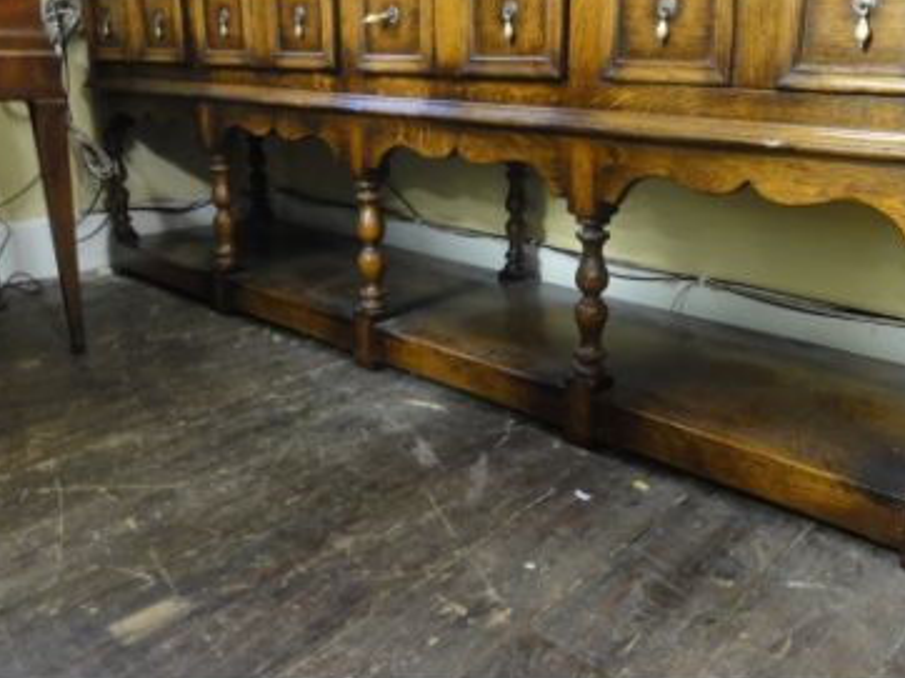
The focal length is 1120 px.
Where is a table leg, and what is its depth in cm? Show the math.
Location: (61, 206)
Edge pixels: (46, 101), (78, 351)
Apparent size = sqrt((78 - 46)^2 + (351 - 101)^2) = 252 px
Actual size ≈ 50.7 cm
Depth = focal length * actual size / apparent size = 1120 * 50.7 / 252 = 225.3 cm
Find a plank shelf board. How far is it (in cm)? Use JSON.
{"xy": [653, 369], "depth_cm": 205.0}
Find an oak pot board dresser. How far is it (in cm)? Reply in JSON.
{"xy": [631, 88], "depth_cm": 174.6}
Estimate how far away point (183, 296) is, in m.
2.75
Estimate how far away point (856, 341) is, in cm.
218.6
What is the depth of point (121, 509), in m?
1.74
